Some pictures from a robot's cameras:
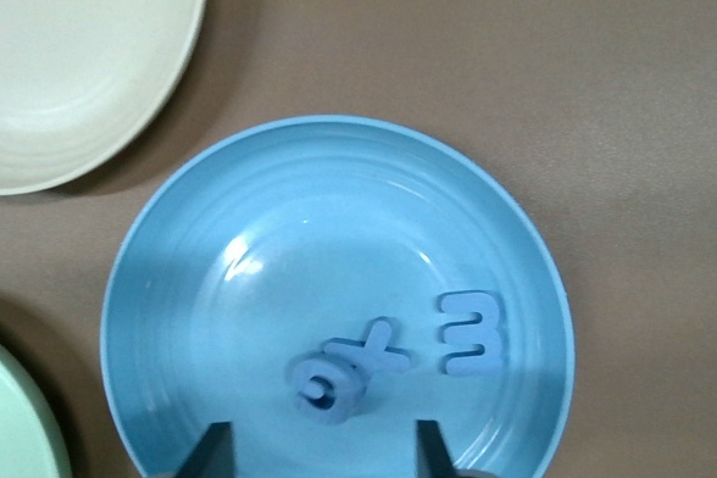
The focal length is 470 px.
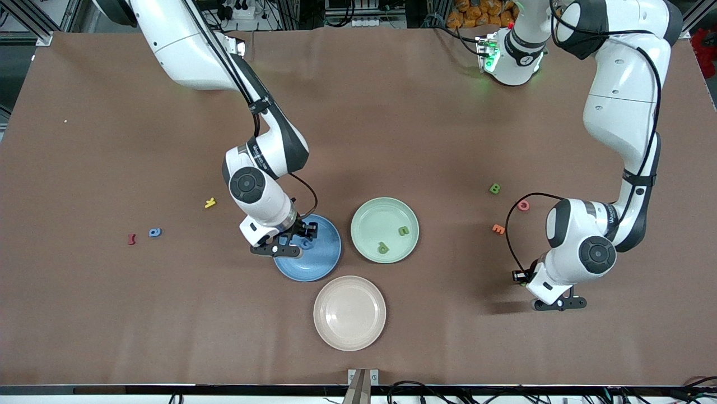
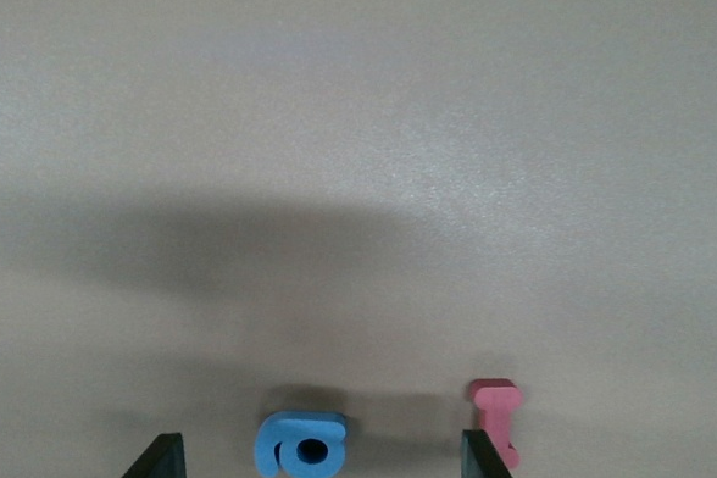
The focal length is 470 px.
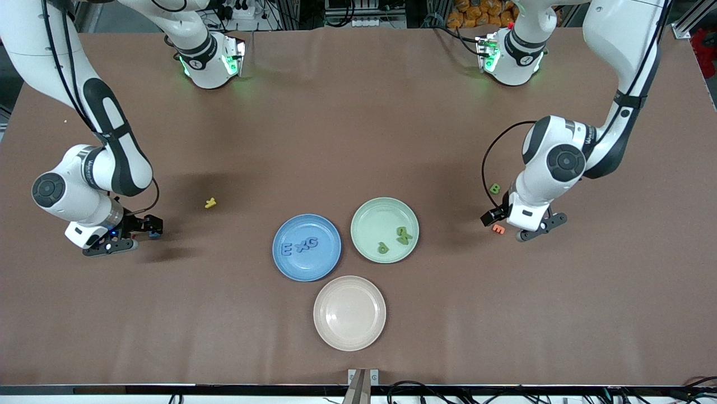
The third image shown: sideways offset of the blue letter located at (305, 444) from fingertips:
7 millimetres to the left
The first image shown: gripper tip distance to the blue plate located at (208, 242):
104 millimetres
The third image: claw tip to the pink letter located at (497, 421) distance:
61 millimetres
